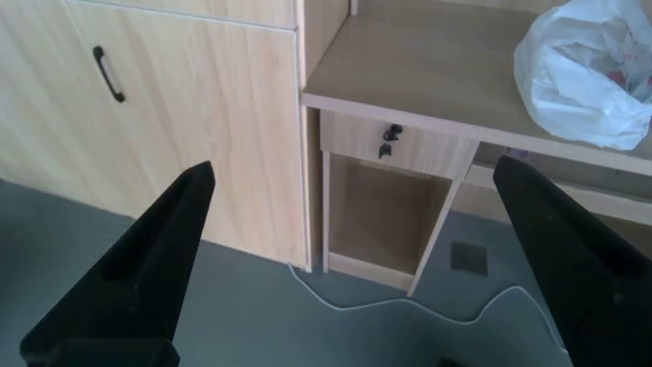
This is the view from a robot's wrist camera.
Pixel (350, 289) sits 1055 mm from the camera.
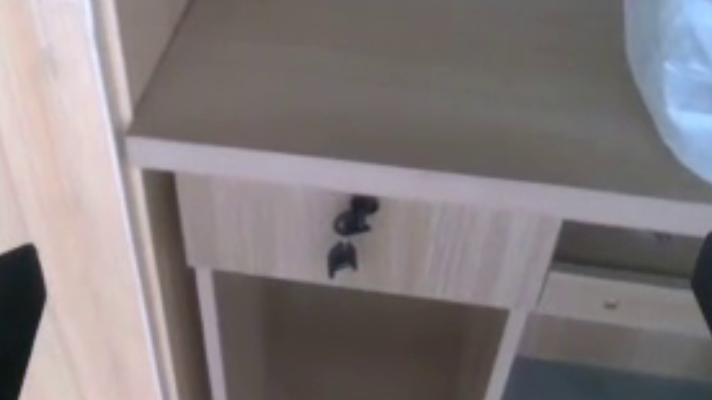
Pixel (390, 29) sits 685 mm from the camera.
